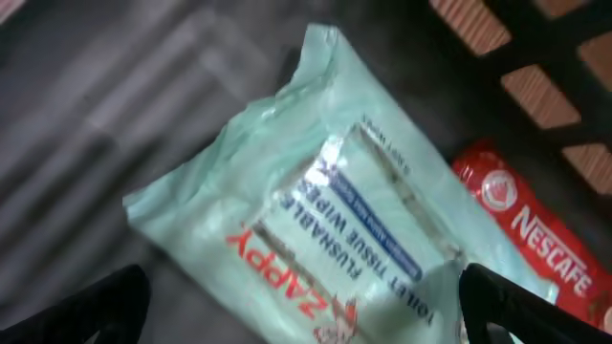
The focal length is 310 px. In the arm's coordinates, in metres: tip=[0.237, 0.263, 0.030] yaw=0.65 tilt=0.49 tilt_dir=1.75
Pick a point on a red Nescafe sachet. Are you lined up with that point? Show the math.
Red Nescafe sachet: at (535, 229)
Where the gripper would land: (304, 282)
Offset right in the image ≈ 0.092 m
Offset up in the image ≈ 0.012 m
Image right, in the arm's axes = (cos(yaw), sin(yaw)) = (cos(0.65), sin(0.65)) = (0.796, 0.605)
Image up, in the arm's axes = (-sin(yaw), cos(yaw)) = (-0.605, 0.796)
Move = offset right * image right + offset up * image up = 0.092 * (0.796, 0.605) + 0.012 * (-0.605, 0.796) = (0.066, 0.065) m
New position = tip + move = (0.237, 0.263) + (0.066, 0.065) = (0.303, 0.328) m
Length of the move = sqrt(0.066^2 + 0.065^2) = 0.093 m
Lined up (within 0.02 m)? 0.093 >= 0.02, so no
